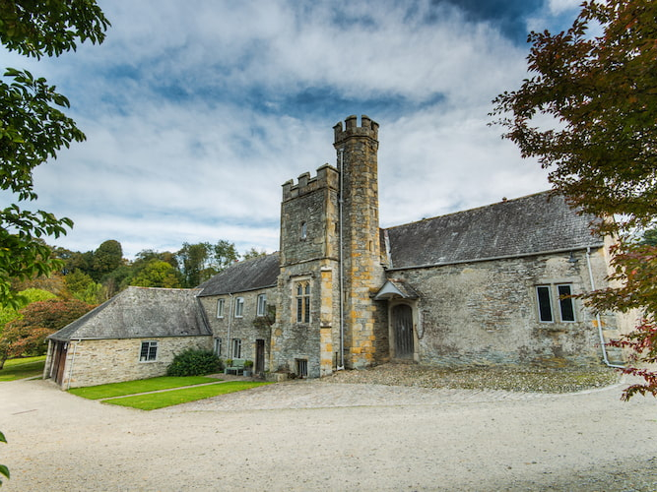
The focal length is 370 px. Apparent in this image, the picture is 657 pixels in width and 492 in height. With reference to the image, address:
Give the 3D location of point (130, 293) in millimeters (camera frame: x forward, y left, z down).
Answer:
(25131, 13422, 3235)

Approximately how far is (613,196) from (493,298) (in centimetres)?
1093

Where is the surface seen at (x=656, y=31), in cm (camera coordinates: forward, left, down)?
(335, -297, -194)

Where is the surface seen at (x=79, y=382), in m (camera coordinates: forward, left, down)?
(20.15, 13.54, 7.41)

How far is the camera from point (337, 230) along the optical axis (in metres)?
17.8

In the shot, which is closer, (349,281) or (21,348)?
(349,281)

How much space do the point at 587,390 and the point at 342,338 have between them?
9.28 m

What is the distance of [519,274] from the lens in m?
14.3

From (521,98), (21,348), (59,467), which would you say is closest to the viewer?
(521,98)

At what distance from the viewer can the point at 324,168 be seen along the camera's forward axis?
17906 mm

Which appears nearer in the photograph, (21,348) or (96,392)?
(96,392)

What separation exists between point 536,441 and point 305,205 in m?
14.0

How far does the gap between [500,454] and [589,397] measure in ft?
15.2

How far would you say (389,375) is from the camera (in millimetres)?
14552

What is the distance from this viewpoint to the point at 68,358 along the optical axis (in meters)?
20.0

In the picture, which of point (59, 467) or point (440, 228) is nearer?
point (59, 467)

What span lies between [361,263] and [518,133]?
41.0 feet

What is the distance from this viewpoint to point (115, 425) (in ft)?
35.2

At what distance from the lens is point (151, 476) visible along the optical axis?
638 cm

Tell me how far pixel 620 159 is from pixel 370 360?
1403 centimetres

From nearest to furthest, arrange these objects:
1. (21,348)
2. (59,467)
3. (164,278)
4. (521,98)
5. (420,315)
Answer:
(521,98) < (59,467) < (420,315) < (21,348) < (164,278)

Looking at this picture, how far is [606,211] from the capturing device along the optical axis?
15.5 feet

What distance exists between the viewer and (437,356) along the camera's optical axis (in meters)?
15.9
